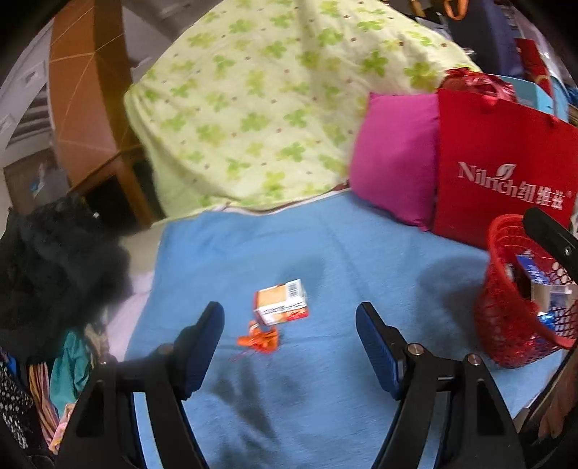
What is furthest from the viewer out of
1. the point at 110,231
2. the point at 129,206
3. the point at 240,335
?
the point at 129,206

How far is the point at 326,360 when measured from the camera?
0.966ft

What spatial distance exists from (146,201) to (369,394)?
108.3cm

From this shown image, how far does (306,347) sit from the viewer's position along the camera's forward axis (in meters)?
0.322

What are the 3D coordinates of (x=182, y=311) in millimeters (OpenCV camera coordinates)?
(-247, 149, 457)

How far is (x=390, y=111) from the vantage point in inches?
19.54

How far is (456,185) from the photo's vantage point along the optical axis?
1.096 feet

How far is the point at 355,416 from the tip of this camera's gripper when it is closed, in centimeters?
21.6

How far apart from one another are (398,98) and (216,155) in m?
0.742

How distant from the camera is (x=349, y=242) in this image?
0.511 metres

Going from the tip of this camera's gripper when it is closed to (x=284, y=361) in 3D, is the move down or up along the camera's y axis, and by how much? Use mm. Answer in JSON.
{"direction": "down", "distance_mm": 142}

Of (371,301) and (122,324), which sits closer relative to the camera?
(371,301)

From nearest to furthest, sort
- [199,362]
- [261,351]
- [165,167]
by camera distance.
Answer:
[199,362] → [261,351] → [165,167]

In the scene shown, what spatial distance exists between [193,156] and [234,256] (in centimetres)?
54.8

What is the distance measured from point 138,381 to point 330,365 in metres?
0.286

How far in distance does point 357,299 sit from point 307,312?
0.296ft

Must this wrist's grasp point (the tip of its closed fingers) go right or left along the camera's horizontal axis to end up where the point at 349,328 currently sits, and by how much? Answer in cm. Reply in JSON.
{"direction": "right", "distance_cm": 9.7}

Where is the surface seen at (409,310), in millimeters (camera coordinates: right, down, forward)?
(197, 104, 316)

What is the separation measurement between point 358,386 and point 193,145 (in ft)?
3.337

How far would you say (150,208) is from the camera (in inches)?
35.51

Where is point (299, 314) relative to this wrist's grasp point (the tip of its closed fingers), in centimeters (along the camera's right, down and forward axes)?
(1.8, 7.9, 23.5)

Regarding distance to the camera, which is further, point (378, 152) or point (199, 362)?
point (378, 152)

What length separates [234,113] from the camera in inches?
33.38

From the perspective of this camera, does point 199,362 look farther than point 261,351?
No

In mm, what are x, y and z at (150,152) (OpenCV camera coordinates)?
(-684, -470, 862)

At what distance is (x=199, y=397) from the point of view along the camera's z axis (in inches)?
10.86

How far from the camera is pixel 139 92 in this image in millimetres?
713
